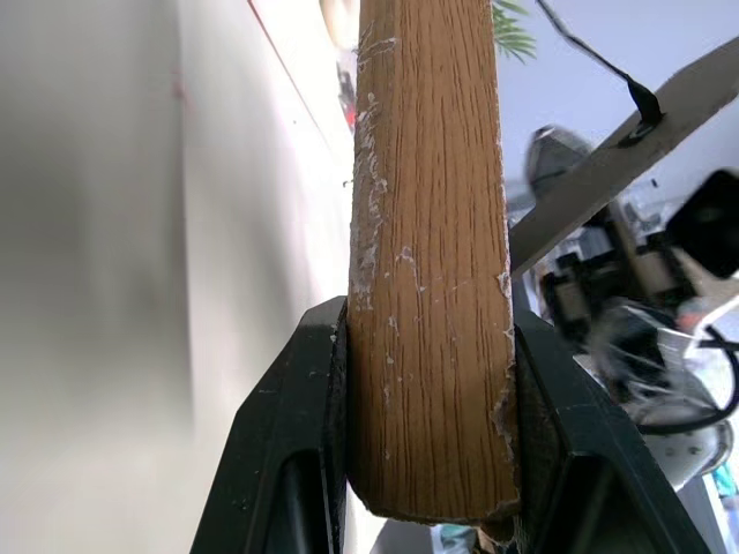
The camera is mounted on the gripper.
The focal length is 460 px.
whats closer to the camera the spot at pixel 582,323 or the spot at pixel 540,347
The spot at pixel 540,347.

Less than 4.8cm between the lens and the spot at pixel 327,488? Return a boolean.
False

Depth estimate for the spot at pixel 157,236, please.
Approximately 16.3cm.

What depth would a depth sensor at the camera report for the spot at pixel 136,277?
Approximately 14.9cm.

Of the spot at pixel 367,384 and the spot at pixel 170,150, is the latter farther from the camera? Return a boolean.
True

